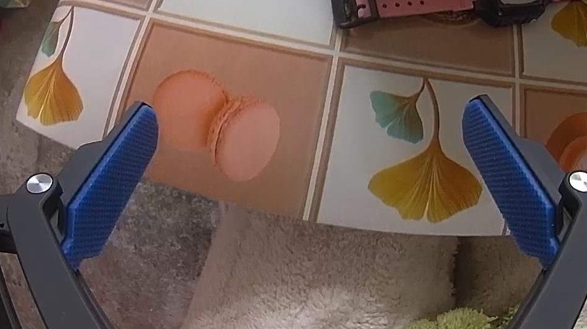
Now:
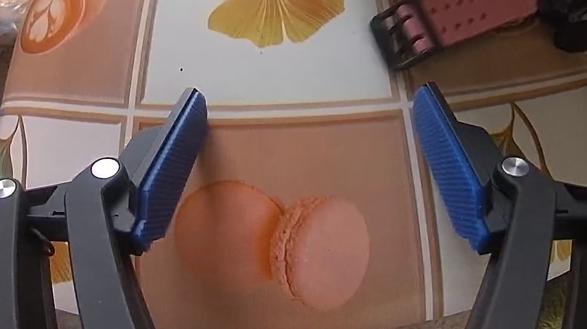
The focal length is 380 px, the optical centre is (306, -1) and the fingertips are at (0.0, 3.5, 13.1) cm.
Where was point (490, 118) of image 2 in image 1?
[401, 83]
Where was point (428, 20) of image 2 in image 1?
out of view
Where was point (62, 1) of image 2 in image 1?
out of view
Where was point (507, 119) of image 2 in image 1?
[416, 89]
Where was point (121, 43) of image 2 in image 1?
out of view
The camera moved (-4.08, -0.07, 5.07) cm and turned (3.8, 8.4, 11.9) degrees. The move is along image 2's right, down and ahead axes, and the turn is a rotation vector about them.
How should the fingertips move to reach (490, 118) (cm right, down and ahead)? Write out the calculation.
Match in image 1: (401, 83)
Lens distortion: too large to triangulate
Estimated depth ≈ 12.6 cm
Right of the camera ≈ 6.9 cm
Down from the camera ≈ 4.5 cm
Offset = (right, down, depth) - fingertips = (6.9, 4.5, 12.6) - (0.0, 3.5, 13.1) = (6.9, 1.0, -0.5) cm
Between the fingers? no
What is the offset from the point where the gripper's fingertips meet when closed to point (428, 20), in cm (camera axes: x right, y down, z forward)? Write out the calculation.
Match in image 1: out of view, so can't triangulate
Estimated depth ≈ 14.0 cm
Right of the camera ≈ 4.7 cm
Down from the camera ≈ 0.8 cm
Offset = (right, down, depth) - fingertips = (4.7, 0.8, 14.0) - (0.0, 3.5, 13.1) = (4.7, -2.7, 0.9) cm
Between the fingers? no
